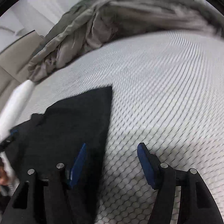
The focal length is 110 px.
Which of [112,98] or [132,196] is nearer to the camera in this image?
[132,196]

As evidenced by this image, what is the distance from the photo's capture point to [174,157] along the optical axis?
9.9cm

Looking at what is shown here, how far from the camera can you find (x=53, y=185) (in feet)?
0.144

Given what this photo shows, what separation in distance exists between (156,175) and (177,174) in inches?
0.69

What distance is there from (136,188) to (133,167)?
1.08 inches

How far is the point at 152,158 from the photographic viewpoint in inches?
3.20

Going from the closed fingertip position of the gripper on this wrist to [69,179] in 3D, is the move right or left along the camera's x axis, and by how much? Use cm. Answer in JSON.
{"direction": "left", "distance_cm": 2.7}

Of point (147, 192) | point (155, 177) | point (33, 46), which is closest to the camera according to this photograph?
point (155, 177)

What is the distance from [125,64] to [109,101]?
152 millimetres

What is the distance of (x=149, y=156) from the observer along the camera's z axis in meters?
0.084

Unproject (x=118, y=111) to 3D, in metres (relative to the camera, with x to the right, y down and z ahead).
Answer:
(0.011, -0.002, 0.184)

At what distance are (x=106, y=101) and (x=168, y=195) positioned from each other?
18.1 centimetres

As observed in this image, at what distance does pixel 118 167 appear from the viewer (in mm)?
120

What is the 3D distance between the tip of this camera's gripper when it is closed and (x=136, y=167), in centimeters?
4.3

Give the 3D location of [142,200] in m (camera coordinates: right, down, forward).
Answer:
(0.035, 0.096, 0.081)

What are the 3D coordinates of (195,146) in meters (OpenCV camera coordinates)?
(0.103, 0.041, 0.095)

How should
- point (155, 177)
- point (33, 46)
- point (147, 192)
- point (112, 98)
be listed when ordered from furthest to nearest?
point (33, 46), point (112, 98), point (147, 192), point (155, 177)

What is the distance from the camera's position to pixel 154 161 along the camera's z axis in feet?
0.252

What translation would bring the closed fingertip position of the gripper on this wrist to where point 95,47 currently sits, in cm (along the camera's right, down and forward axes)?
(-8.9, -41.1, 39.7)

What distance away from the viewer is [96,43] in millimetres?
509

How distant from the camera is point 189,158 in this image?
0.089 m

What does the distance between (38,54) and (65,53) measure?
0.195 meters

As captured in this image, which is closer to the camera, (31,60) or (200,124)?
(200,124)

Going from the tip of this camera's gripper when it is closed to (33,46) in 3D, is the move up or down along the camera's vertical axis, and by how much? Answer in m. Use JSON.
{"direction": "up", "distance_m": 1.020}

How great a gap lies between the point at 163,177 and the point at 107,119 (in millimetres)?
132

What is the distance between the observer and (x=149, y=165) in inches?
2.86

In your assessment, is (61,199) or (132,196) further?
(132,196)
